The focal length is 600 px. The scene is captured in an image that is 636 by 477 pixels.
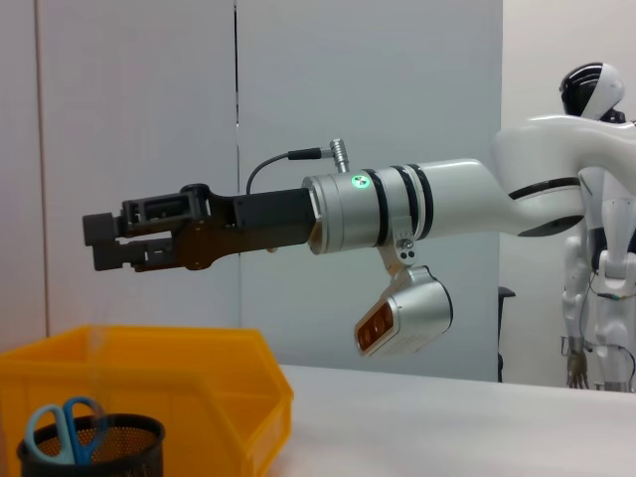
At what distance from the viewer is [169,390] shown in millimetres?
445

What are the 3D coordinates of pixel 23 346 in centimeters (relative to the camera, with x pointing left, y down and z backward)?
(24.6, 9.0, -52.3)

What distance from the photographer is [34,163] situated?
0.55m

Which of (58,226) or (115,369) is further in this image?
(58,226)

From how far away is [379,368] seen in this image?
930 mm

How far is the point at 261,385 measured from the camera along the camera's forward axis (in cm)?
56.4

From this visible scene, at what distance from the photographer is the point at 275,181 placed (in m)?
0.93

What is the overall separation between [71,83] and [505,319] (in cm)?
227.2

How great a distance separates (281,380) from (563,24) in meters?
2.32

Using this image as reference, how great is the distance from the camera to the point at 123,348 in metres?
0.59

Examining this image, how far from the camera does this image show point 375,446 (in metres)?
0.59

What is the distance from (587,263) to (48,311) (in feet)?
6.53

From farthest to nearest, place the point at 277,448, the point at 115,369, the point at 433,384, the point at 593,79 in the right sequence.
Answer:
1. the point at 593,79
2. the point at 433,384
3. the point at 277,448
4. the point at 115,369

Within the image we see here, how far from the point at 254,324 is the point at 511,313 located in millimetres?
1845

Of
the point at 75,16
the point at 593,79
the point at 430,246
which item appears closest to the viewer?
the point at 75,16

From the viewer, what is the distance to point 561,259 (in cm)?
247.0

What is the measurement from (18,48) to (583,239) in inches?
79.12

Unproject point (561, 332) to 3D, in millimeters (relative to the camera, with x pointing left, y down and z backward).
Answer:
(-1014, 370, -2468)

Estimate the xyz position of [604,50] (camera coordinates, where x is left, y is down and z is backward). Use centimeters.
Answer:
(-114.2, -74.4, -237.8)

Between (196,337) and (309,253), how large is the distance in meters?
0.38

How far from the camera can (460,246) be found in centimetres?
90.4

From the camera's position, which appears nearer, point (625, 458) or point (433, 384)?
point (625, 458)

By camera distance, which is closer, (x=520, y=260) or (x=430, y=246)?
(x=430, y=246)
